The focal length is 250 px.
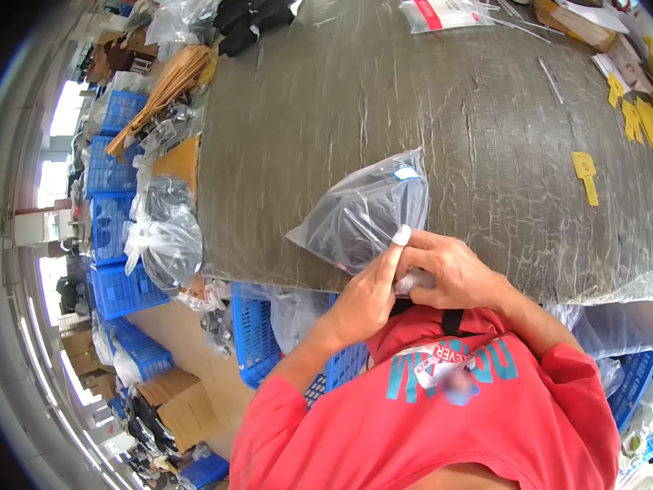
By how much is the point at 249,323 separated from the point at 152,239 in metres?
0.52

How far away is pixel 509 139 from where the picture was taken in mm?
296

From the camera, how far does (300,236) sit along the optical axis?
0.41m

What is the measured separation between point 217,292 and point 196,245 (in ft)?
1.54

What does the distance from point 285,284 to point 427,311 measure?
0.892ft

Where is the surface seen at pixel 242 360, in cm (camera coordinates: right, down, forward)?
(-33.9, 44.4, 87.2)

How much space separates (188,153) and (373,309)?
68.7cm

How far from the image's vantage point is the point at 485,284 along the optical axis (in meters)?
0.23

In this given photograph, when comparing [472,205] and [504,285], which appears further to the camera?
[472,205]

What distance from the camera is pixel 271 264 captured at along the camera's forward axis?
499 mm

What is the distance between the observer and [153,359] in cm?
211.6

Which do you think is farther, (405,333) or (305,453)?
(405,333)

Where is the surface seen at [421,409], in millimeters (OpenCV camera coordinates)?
(82, 148, 178)

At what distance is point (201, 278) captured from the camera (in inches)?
25.10

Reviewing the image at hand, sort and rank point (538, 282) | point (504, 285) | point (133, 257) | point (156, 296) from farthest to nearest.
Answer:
point (156, 296)
point (133, 257)
point (538, 282)
point (504, 285)

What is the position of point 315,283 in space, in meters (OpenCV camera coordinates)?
(-0.020, 0.070, 0.455)

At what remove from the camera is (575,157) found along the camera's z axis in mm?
235

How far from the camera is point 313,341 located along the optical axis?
0.30m

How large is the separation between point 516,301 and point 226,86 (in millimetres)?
773

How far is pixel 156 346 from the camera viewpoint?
237.6cm

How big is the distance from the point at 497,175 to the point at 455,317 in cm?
23.9

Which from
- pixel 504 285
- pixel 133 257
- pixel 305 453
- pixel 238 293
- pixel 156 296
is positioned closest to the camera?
pixel 305 453
